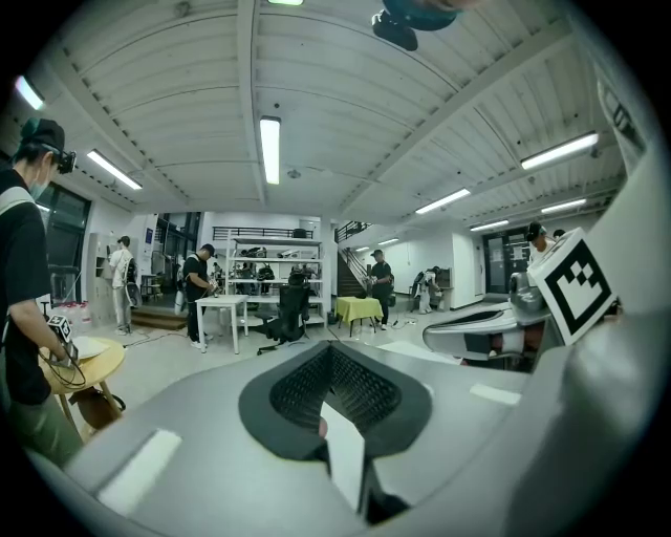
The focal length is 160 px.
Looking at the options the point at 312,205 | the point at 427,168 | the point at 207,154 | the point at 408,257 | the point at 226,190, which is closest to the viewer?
the point at 207,154

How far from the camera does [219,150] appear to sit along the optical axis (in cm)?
175.1

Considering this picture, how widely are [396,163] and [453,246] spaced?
3.599 metres

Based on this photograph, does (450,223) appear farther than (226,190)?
Yes

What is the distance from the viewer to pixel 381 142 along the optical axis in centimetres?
183.1

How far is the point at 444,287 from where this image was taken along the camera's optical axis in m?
4.183

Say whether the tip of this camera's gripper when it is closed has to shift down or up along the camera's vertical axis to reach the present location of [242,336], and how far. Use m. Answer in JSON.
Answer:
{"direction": "down", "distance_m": 1.244}

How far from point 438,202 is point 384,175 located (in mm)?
1265

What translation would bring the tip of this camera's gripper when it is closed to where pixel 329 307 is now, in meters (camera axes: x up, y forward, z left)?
(-0.998, 3.682, 0.040)

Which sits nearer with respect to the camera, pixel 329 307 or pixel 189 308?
pixel 189 308

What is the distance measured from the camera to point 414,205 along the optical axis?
12.338 ft

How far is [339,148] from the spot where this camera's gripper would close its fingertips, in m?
2.599

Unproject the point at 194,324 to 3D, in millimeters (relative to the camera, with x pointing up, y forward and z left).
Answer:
(-893, 1844, 2040)

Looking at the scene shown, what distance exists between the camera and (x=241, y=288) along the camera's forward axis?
3967mm

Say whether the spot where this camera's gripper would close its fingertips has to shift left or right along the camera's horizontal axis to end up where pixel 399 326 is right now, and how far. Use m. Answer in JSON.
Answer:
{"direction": "right", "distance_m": 1.538}

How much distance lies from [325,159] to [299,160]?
16.74 inches

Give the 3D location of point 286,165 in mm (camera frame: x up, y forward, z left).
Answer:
(1683, 2349, 743)

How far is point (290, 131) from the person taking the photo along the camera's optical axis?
1659mm

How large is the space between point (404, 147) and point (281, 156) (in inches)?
71.69

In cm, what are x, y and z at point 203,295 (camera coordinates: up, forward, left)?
(-46.7, 203.2, 195.8)

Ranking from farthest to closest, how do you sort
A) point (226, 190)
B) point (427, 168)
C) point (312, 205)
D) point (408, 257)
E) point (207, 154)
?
point (408, 257)
point (312, 205)
point (226, 190)
point (427, 168)
point (207, 154)

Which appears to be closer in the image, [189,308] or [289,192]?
[189,308]

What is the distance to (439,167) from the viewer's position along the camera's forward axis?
7.071 feet

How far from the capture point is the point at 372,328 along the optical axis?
10.594ft

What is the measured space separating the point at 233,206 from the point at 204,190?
2.515ft

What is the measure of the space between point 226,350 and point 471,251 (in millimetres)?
7282

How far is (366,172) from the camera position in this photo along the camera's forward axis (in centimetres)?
258.6
